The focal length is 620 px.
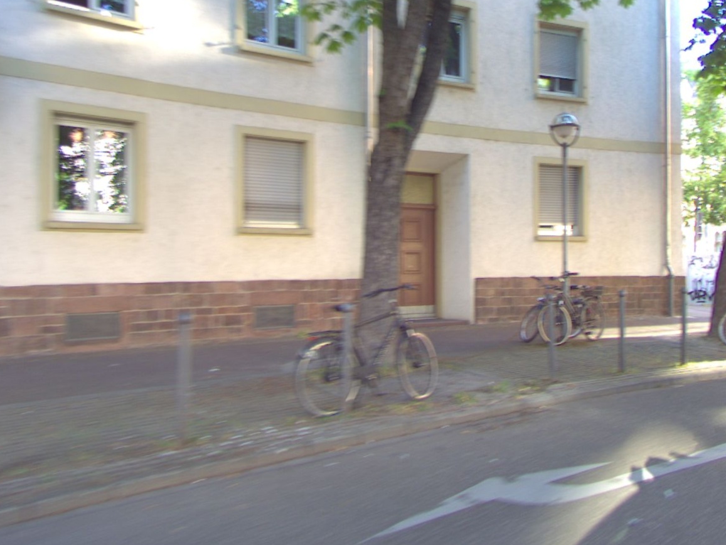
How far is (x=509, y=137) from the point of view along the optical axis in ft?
43.7

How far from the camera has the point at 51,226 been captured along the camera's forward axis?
28.7 feet

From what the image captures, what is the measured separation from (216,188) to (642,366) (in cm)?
688

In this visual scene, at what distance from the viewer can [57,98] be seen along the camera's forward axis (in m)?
8.76

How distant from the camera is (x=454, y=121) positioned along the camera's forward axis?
1269 centimetres

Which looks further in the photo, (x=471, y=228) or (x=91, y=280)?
(x=471, y=228)

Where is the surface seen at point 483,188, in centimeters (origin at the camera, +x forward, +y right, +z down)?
(1303, 252, -169)

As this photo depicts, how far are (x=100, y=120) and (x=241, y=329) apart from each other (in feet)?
12.7

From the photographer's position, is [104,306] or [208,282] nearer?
[104,306]

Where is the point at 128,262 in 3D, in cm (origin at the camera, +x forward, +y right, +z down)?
(945, -358, -15)

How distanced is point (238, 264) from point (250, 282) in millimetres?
369

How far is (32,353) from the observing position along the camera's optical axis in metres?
8.57

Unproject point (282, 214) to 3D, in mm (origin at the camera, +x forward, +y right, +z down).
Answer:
(11069, -1445, -1000)

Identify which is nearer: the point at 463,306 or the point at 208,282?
the point at 208,282

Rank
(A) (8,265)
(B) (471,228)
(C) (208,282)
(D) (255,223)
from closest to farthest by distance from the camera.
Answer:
(A) (8,265) < (C) (208,282) < (D) (255,223) < (B) (471,228)

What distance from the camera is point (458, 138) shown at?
12738mm

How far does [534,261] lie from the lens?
44.8 ft

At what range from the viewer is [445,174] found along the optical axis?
522 inches

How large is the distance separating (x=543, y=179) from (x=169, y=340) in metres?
8.71

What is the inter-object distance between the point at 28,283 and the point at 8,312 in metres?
0.45

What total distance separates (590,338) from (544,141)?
4837 millimetres

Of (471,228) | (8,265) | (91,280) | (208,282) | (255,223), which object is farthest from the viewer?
(471,228)

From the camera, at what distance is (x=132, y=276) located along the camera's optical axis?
9500 millimetres
